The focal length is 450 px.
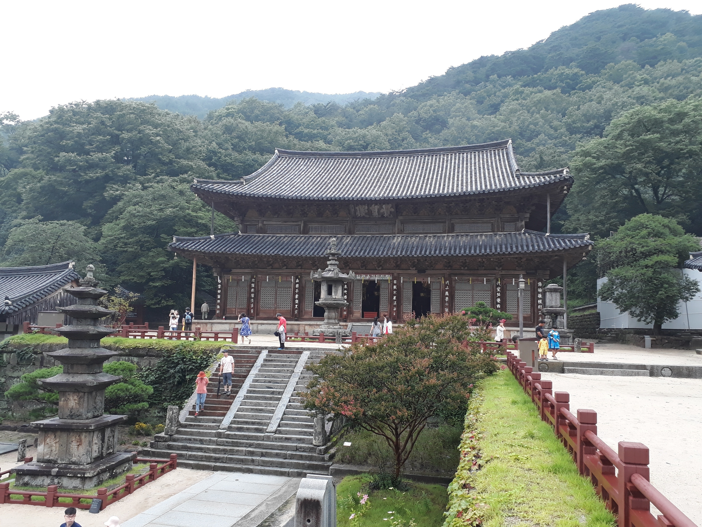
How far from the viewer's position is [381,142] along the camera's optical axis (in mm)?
78188

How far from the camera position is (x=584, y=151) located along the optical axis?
143 feet

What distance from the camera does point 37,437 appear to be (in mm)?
16078

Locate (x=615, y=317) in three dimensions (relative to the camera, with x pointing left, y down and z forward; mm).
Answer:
(-20714, 4188, 35594)

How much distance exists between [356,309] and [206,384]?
14.1 metres

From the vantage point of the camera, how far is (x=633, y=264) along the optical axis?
29.1 meters

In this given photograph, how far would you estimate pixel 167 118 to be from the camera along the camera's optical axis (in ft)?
184

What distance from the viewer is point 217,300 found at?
30781 mm

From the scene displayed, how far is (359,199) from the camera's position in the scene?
99.0 feet

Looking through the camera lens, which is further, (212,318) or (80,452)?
(212,318)

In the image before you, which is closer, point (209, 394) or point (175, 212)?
point (209, 394)

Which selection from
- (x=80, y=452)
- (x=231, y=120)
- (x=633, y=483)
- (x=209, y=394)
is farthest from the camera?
(x=231, y=120)

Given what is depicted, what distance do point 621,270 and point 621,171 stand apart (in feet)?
57.9

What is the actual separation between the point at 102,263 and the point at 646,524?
43092 millimetres

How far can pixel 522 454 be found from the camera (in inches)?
256

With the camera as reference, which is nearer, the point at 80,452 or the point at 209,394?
the point at 80,452

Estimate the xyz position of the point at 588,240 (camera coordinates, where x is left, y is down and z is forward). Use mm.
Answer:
(-13070, -1259, 25016)

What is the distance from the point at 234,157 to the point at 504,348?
175ft

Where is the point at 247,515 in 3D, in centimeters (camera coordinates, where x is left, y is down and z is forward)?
(259, 627, 1134)

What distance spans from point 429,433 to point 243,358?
9071mm

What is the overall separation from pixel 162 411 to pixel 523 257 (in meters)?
20.6

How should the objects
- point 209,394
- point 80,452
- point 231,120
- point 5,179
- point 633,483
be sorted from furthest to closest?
point 231,120
point 5,179
point 209,394
point 80,452
point 633,483

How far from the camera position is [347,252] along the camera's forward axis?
2897 cm
